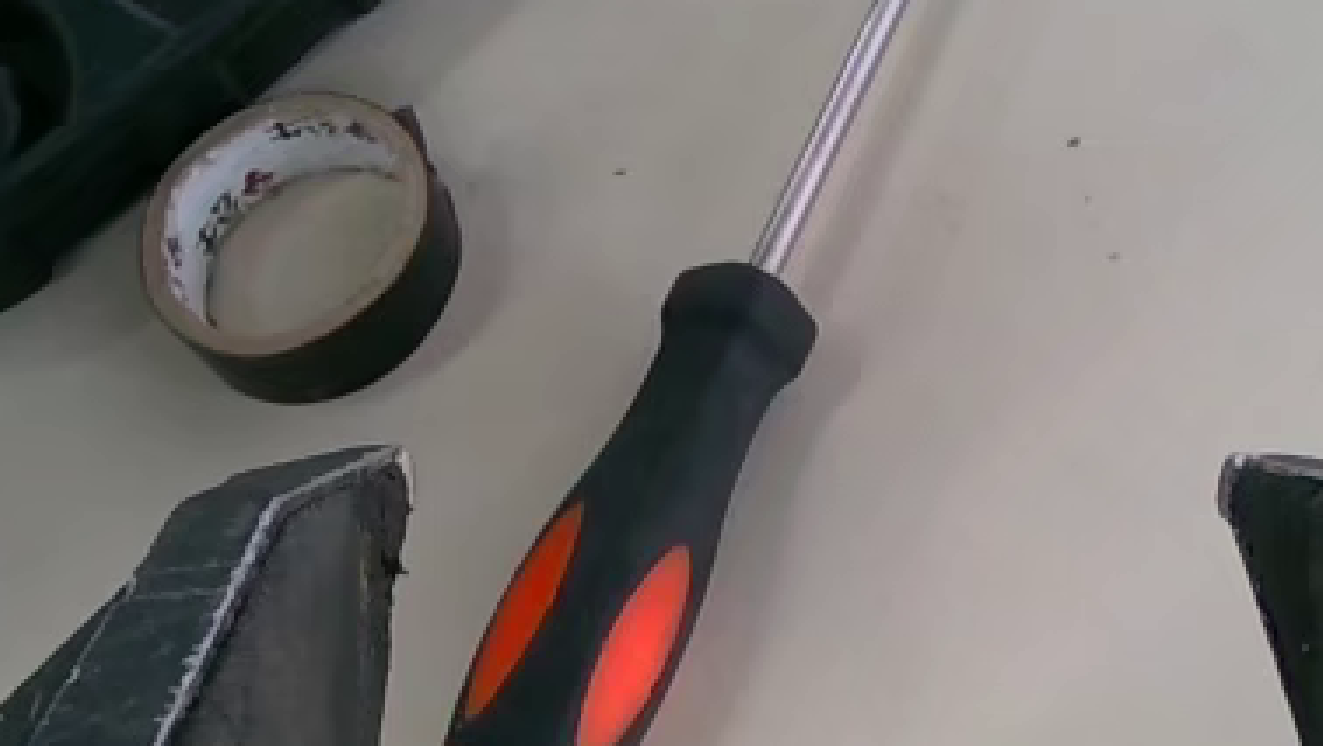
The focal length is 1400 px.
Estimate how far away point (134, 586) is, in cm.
7.1
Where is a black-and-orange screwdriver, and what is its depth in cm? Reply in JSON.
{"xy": [684, 467], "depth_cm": 20.1}
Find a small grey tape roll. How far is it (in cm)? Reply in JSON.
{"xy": [302, 250], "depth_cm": 23.6}
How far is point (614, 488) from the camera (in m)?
0.199
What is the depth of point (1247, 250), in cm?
22.7
